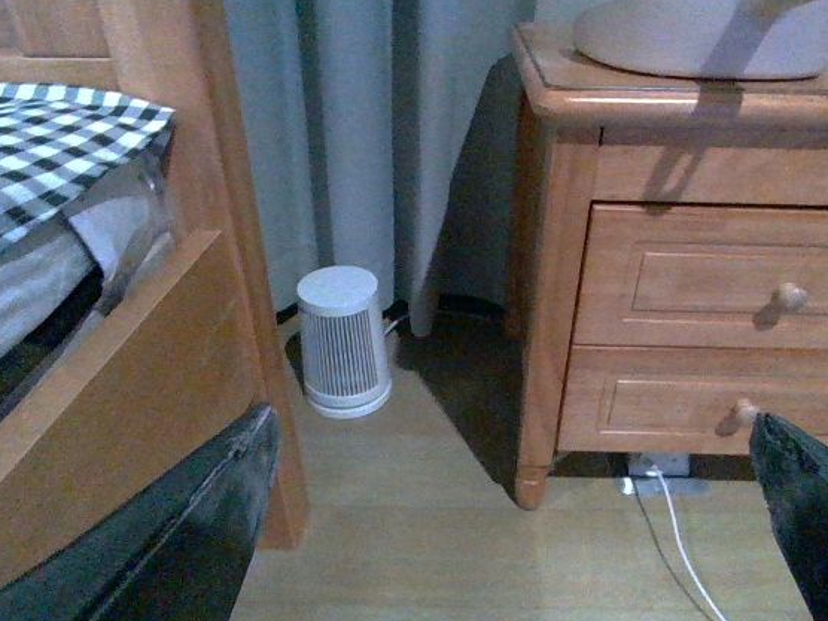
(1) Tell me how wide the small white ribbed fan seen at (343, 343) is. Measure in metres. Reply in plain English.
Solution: The span of the small white ribbed fan seen at (343, 343) from edge to edge is 0.119 metres.
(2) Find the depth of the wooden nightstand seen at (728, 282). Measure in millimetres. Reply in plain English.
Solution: Along the camera's viewing axis, the wooden nightstand seen at (728, 282) is 517 millimetres out.
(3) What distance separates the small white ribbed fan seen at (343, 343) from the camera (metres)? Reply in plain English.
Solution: The distance from the camera to the small white ribbed fan seen at (343, 343) is 0.811 metres.
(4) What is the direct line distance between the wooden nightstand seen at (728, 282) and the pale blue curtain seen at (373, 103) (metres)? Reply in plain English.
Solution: A string stretched from the wooden nightstand seen at (728, 282) to the pale blue curtain seen at (373, 103) would measure 0.488 metres.
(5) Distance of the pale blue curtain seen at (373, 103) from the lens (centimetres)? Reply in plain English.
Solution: In camera coordinates, the pale blue curtain seen at (373, 103) has a depth of 76.3 centimetres.
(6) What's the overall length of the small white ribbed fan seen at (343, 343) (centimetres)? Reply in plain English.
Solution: At its longest, the small white ribbed fan seen at (343, 343) measures roughly 22.1 centimetres.
